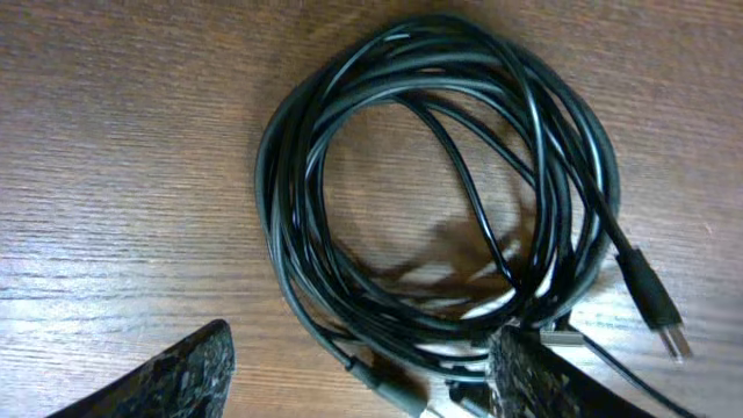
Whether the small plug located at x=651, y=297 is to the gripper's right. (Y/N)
Y
